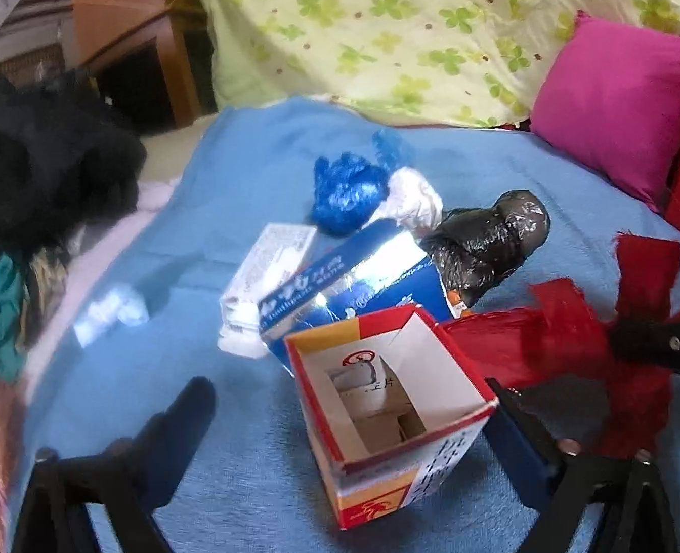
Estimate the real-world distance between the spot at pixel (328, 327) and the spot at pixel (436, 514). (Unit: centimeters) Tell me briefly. I'd say 10 cm.
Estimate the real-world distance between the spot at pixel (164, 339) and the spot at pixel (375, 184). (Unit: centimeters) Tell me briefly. I'd say 21 cm.
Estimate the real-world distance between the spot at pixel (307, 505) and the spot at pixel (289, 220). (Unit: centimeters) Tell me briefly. I'd say 27 cm.
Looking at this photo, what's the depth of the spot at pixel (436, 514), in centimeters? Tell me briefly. Looks like 11 cm.
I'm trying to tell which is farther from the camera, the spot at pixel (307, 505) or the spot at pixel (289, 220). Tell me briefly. That would be the spot at pixel (289, 220).
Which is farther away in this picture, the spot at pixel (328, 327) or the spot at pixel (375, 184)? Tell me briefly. The spot at pixel (375, 184), I'd say.
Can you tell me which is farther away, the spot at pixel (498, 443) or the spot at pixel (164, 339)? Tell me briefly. The spot at pixel (164, 339), it's more distant.
